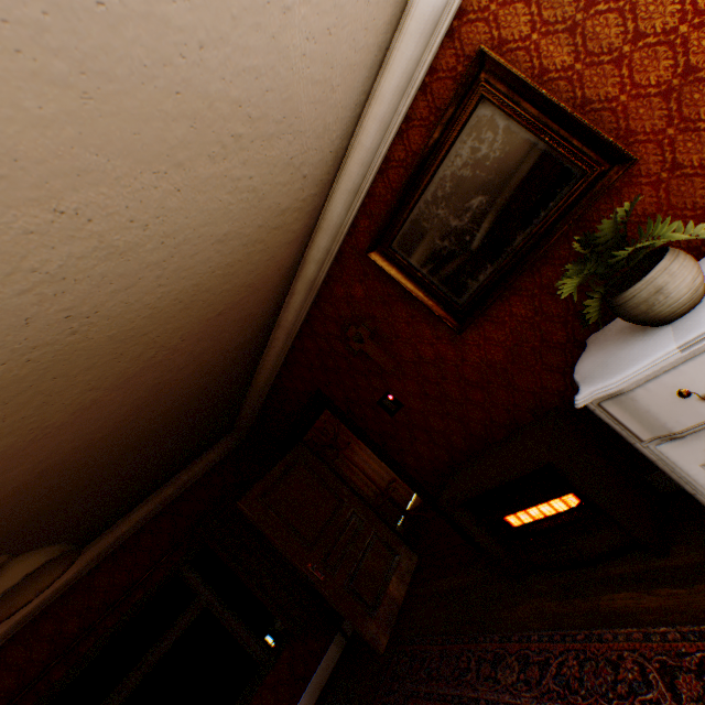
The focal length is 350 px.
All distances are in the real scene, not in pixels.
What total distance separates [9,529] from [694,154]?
471 centimetres

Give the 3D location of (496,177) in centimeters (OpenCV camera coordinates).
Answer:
(86, -104, 211)

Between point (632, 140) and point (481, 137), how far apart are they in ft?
2.41

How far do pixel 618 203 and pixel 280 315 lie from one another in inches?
110

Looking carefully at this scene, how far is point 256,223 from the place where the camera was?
223 cm

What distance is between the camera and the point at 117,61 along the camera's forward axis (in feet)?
3.57

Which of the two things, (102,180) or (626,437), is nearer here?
(102,180)

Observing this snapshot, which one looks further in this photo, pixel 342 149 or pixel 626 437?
pixel 342 149

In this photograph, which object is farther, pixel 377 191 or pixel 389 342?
pixel 389 342

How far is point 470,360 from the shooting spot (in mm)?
2801

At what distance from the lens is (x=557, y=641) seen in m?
2.25

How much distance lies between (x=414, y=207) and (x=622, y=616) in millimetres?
2824

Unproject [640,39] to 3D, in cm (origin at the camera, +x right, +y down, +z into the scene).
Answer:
(129, -140, 158)

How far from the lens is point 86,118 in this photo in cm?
113

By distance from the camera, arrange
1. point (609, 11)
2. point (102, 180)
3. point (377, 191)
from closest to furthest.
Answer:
1. point (102, 180)
2. point (609, 11)
3. point (377, 191)

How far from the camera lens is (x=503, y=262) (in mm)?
2285

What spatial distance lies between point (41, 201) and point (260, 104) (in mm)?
983

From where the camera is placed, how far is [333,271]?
3.14 m

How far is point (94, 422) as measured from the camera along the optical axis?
7.89 feet

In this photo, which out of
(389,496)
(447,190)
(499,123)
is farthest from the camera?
(389,496)

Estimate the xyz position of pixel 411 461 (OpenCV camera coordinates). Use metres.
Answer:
(0.63, 1.16, 3.76)

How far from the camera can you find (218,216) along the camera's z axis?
1.92 metres

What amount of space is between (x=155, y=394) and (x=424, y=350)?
7.28 ft
